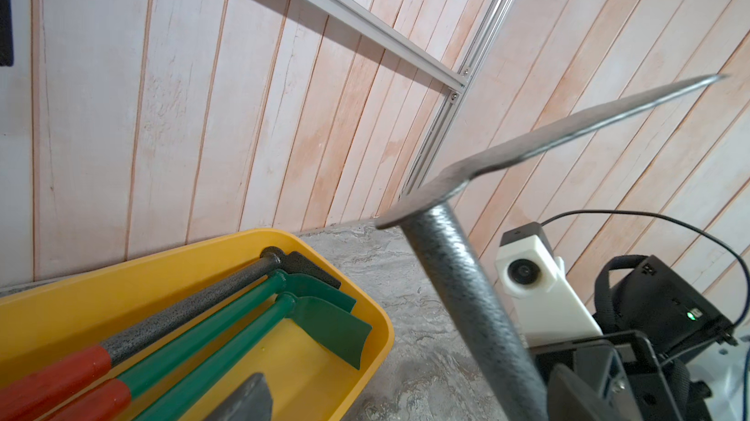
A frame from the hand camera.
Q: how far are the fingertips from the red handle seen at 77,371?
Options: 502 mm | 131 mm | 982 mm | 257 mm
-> 257 mm
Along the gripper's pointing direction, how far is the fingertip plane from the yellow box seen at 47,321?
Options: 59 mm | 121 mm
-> 121 mm
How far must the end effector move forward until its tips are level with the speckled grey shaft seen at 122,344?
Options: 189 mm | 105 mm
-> 105 mm
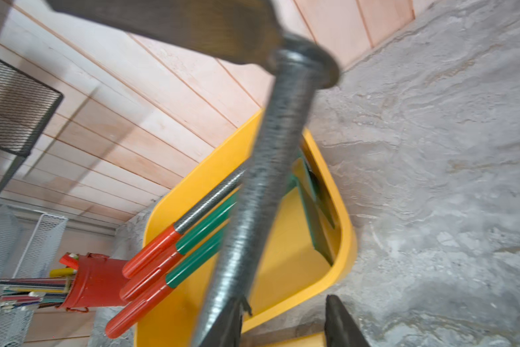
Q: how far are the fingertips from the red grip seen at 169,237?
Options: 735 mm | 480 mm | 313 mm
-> 313 mm
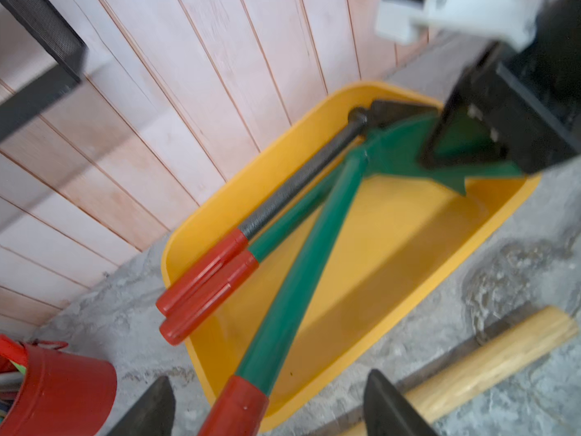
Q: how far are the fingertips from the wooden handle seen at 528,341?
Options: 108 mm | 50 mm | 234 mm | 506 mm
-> 234 mm
